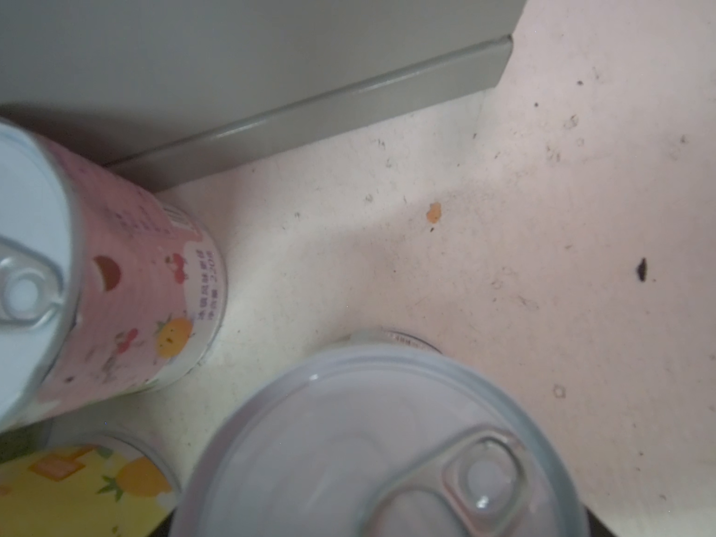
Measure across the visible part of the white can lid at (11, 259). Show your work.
True span ≈ 6.1 cm
Endpoints: (11, 126), (11, 414)
Apparent span = 414 − 126 = 288 px
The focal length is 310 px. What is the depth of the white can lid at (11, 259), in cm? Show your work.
Depth = focal length × true span / apparent span = 310 × 6.1 / 288 = 6.6 cm
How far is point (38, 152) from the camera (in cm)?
7.1
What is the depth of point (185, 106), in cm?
9.8
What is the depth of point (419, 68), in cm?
10.9
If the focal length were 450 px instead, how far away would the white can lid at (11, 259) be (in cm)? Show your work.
Depth = focal length × true span / apparent span = 450 × 6.1 / 288 = 9.5 cm
